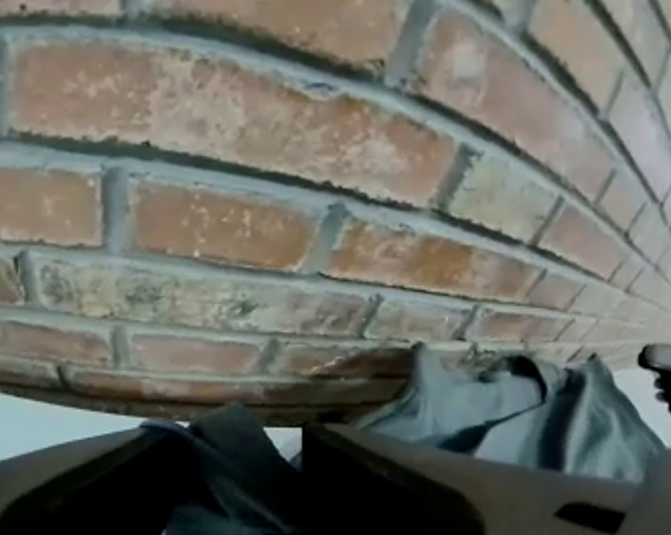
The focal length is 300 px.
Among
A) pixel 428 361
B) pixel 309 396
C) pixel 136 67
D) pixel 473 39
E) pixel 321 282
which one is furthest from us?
pixel 309 396

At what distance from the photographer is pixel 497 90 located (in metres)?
0.16

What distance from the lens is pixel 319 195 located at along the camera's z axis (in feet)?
0.54

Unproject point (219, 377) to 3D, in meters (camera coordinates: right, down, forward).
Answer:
(-0.097, 0.098, 0.243)

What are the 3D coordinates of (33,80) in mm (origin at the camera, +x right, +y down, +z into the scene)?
(-119, -85, 76)

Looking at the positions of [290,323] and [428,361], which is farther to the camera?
[428,361]

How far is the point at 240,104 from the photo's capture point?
123 mm

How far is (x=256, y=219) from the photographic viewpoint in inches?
6.37

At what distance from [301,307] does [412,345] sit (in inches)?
5.42

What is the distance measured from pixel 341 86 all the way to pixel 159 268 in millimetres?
139

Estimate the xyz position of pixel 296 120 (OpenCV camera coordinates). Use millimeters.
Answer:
(-15, -69, 137)

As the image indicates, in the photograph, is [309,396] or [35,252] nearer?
[35,252]

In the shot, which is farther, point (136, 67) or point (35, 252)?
point (35, 252)

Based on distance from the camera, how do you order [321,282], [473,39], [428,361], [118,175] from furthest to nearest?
[428,361]
[321,282]
[473,39]
[118,175]

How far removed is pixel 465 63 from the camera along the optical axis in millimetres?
146

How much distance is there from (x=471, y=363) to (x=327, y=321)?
0.789 ft

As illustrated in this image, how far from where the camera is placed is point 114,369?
7.77 inches

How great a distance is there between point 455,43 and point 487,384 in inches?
11.08

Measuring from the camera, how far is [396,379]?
341mm

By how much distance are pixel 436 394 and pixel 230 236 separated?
19.5cm

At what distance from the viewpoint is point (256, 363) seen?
24.5 cm

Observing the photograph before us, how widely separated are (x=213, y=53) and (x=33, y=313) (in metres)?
0.20

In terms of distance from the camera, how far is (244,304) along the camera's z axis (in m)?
0.20
